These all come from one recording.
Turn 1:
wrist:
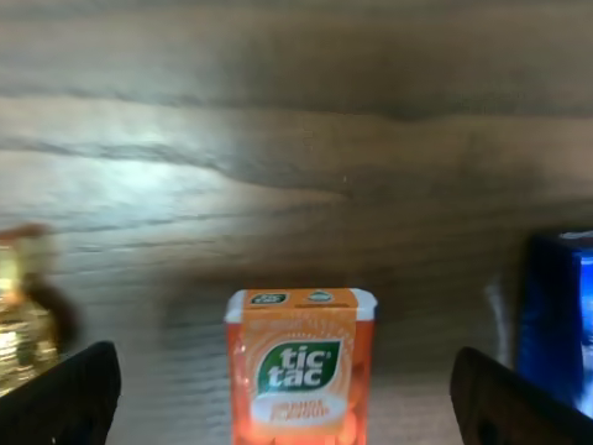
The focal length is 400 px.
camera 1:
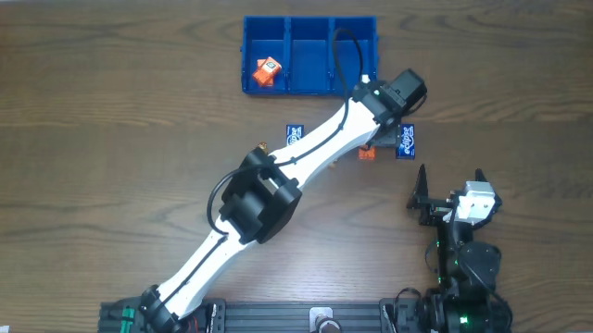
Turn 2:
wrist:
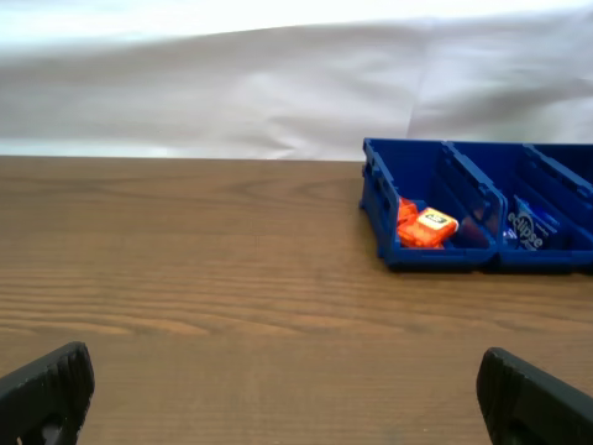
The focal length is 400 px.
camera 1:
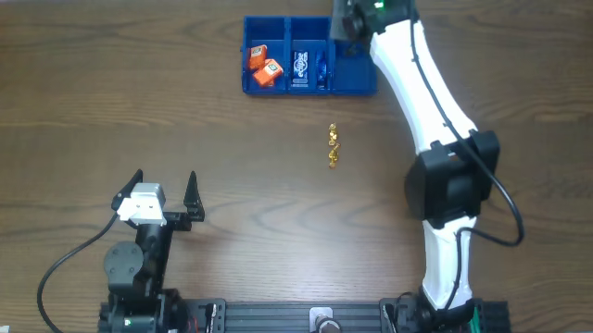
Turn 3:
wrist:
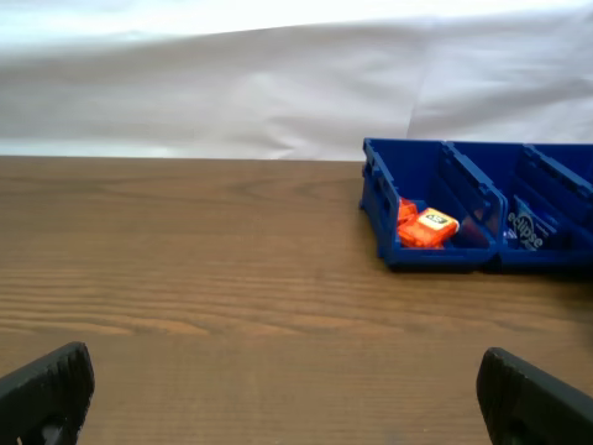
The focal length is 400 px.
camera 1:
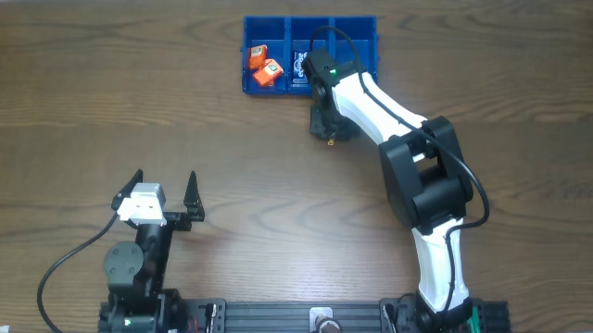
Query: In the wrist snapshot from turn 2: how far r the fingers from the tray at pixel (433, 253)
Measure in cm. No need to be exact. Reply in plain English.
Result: About 32 centimetres.
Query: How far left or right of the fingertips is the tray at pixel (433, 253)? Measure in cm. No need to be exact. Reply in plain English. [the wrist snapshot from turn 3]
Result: 13 centimetres right, roughly.
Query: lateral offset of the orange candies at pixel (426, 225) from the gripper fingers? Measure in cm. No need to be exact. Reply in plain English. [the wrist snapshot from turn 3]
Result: 13 centimetres right, roughly.
